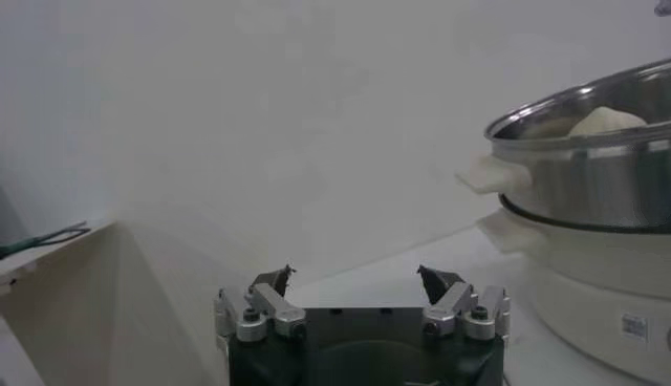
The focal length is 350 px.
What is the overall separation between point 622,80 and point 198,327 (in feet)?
2.630

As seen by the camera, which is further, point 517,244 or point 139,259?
point 139,259

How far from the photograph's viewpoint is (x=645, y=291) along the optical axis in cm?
24.7

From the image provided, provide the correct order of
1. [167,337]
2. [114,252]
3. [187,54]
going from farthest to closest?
[167,337] > [114,252] > [187,54]

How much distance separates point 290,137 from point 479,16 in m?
0.387

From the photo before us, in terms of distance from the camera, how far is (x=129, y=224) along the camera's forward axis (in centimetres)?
64.9

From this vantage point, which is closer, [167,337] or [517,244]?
[517,244]

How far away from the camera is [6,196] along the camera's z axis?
0.631 meters

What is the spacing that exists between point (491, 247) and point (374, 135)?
0.277 m

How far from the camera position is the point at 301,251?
67.4 cm

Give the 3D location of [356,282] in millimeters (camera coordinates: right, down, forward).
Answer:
(36, 159, 624)

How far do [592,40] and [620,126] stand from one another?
353 millimetres

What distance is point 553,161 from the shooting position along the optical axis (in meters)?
0.263

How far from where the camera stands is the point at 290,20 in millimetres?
578

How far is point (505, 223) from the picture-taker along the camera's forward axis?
1.120 feet

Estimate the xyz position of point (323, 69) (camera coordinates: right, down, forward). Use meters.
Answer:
(-0.024, -0.216, 0.599)

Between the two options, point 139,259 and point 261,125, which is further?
point 139,259

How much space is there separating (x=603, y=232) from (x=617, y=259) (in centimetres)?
2.4

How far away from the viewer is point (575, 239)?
0.272m

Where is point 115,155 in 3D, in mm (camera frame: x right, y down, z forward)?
(-400, -70, 618)

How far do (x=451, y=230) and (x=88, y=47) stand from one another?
72.4 cm

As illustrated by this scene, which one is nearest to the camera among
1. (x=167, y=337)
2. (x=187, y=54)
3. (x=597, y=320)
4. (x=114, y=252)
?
(x=597, y=320)

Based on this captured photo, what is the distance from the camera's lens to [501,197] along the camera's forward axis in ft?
1.191
